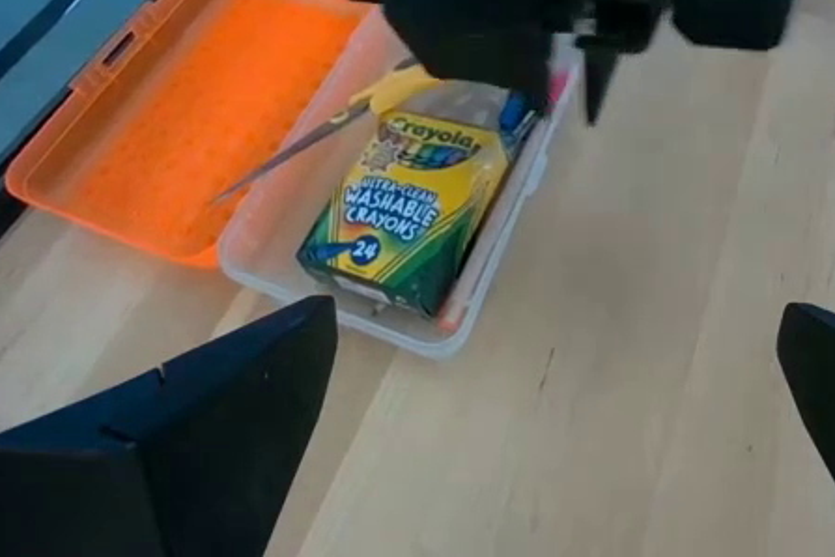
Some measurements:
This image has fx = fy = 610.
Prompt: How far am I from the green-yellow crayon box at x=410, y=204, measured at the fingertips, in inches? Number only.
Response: 8.0

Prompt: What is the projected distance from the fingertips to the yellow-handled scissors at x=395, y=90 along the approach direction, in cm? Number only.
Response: 24.4

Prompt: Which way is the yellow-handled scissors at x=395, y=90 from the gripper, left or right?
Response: left

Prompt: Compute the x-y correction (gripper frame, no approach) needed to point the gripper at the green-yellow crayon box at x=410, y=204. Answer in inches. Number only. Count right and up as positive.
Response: (-2.3, -1.5)

